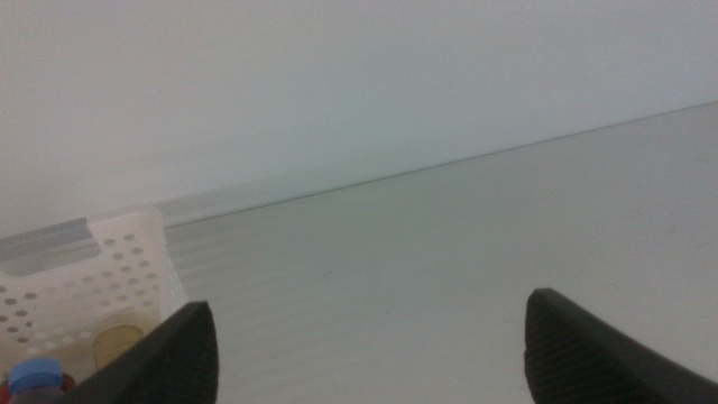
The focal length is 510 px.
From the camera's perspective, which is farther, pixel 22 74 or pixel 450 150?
pixel 450 150

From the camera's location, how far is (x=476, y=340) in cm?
46.9

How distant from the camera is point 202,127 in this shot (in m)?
0.506

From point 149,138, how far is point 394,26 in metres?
0.261

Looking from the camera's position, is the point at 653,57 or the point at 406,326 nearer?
the point at 406,326

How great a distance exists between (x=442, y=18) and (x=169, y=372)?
1.507ft

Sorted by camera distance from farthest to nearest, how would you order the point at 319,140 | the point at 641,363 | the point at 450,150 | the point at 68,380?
1. the point at 450,150
2. the point at 319,140
3. the point at 68,380
4. the point at 641,363

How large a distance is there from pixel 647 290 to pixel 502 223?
0.152 m

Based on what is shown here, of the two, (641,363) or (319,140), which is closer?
(641,363)

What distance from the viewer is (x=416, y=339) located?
476mm

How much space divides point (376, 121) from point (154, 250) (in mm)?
265

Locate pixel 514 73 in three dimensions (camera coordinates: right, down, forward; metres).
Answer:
(0.170, -0.141, 0.558)

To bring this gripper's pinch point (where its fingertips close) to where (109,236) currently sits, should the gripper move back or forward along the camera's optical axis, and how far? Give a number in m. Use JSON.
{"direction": "forward", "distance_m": 0.290}

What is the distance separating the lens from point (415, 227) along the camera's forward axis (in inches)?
22.55

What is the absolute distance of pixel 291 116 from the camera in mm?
523

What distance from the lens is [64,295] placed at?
44.0 cm

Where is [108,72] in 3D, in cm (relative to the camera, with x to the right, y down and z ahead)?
(-22.3, -11.6, 45.6)

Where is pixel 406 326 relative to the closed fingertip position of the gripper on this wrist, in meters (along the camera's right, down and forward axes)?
(0.042, 0.088, 0.367)

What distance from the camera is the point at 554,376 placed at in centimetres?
10.5

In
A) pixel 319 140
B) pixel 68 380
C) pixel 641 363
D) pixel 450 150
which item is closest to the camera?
pixel 641 363

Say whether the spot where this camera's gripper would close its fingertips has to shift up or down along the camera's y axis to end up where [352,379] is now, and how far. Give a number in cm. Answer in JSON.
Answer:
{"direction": "down", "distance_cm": 12.8}

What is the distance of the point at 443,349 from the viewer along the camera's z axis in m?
0.466

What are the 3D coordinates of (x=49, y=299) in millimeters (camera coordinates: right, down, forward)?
(-265, 83, 437)

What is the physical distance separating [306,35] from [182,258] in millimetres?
283

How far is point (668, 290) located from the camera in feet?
1.596

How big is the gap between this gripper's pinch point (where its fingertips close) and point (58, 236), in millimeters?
375

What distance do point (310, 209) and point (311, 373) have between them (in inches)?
8.10
